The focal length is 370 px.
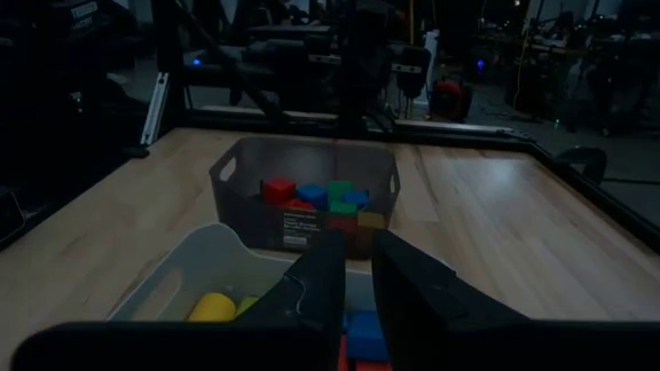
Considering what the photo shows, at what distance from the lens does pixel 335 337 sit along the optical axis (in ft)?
0.253

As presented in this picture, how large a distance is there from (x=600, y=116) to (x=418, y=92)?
436.6cm

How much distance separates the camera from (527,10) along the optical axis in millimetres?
4416

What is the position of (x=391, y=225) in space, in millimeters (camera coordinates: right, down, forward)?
(75, 49, 461)

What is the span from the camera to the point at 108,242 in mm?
388

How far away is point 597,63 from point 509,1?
4.326 ft

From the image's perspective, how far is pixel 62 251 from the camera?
36.9 centimetres

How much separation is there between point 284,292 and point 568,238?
49.8 cm

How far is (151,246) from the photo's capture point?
385 millimetres

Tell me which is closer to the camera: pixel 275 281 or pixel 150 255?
pixel 275 281

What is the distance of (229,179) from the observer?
1.425ft

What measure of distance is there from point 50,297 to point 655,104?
5.090 meters

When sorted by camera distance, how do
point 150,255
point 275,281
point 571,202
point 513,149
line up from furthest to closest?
point 513,149 > point 571,202 > point 150,255 > point 275,281

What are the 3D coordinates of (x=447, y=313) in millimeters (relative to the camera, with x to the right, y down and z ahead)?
(19, 21, 61)

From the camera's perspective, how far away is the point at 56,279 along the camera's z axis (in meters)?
0.331

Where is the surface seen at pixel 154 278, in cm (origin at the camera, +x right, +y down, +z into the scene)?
(-11.4, 6.0, 23.8)

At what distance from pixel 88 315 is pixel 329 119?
586 mm

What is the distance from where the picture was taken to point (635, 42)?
12.035ft

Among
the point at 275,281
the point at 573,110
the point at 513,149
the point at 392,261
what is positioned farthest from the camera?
the point at 573,110

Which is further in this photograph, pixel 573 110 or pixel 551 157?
pixel 573 110

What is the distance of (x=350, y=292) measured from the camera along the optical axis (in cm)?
29.5

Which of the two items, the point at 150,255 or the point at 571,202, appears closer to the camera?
the point at 150,255

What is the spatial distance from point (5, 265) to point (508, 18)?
5.354m
